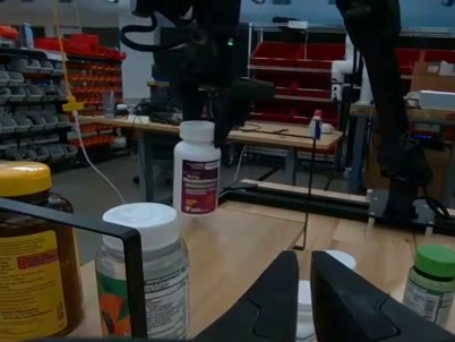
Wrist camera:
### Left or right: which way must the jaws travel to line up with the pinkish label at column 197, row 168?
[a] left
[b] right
[a] left

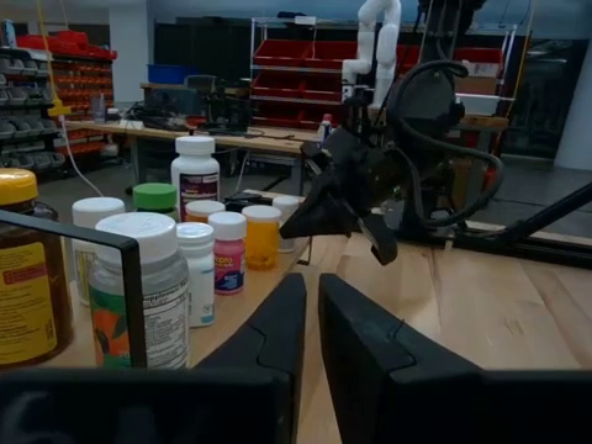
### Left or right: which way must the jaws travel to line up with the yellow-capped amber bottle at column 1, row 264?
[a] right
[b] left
[b] left

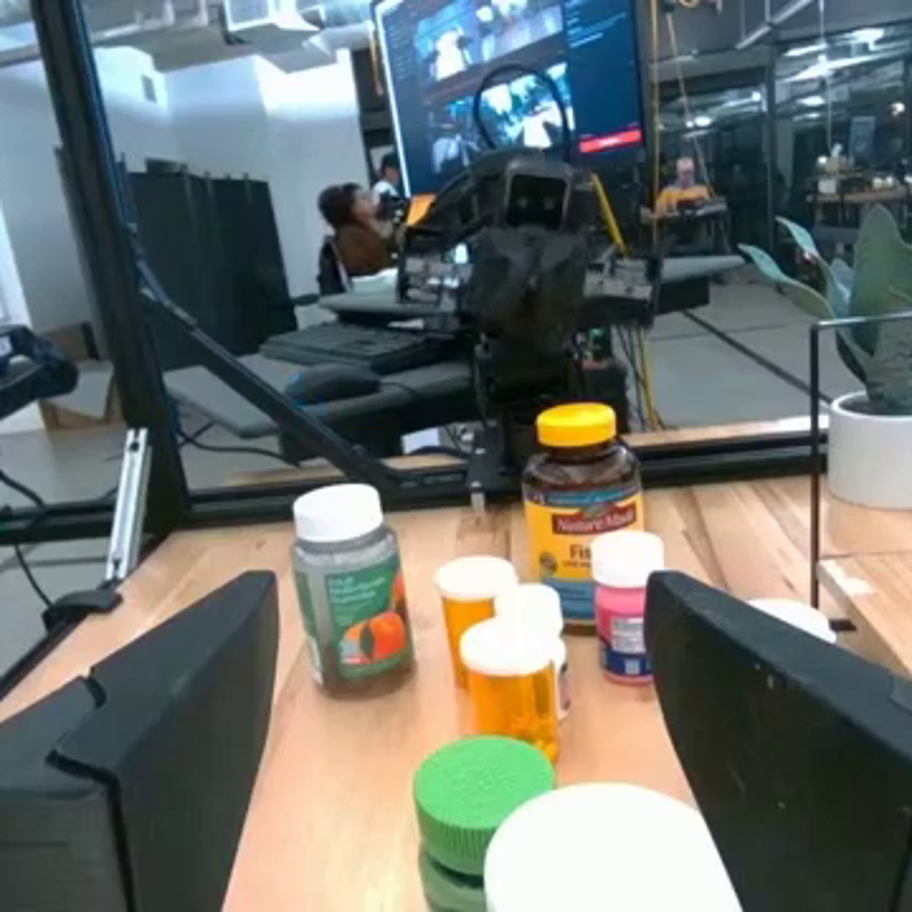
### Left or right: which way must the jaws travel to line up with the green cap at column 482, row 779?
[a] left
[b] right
[b] right

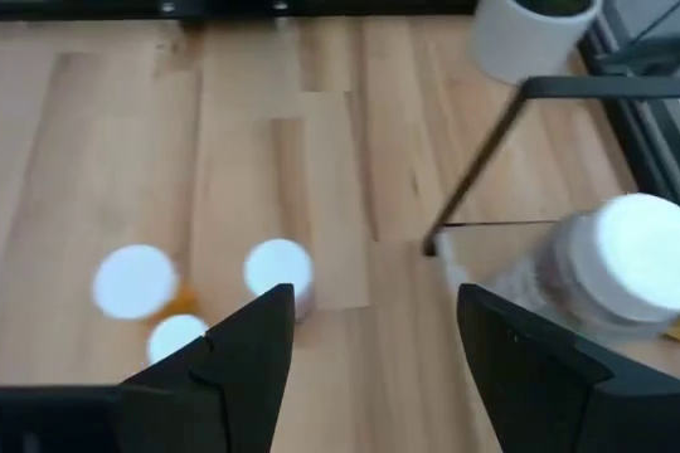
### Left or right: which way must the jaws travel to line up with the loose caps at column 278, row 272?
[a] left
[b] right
[a] left

